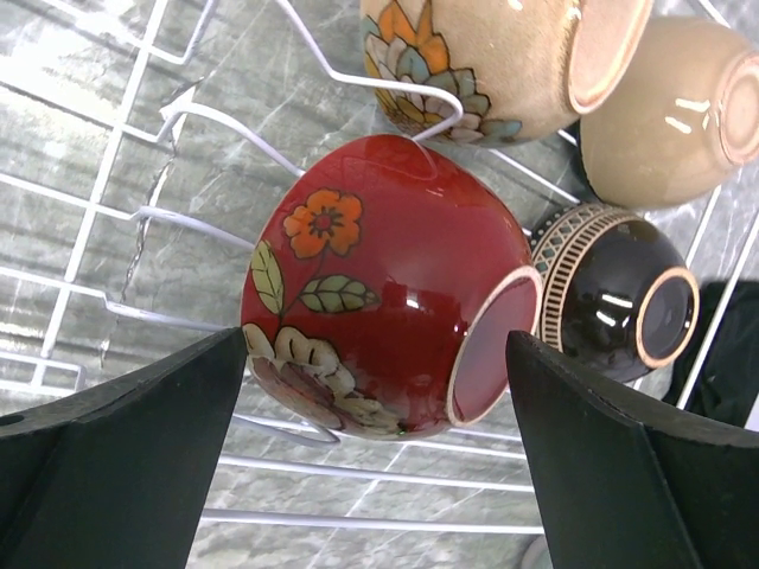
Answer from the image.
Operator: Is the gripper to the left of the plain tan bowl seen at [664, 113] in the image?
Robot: Yes.
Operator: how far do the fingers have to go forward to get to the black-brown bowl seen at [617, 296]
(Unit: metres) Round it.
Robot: About 0.06 metres.
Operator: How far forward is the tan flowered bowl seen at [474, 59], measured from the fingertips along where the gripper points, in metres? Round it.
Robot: About 0.06 metres.
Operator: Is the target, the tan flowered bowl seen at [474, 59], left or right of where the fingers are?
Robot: Right.
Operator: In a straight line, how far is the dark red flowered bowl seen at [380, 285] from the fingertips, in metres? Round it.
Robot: About 0.03 metres.
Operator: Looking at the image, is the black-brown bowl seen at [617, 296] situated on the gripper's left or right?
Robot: Right.
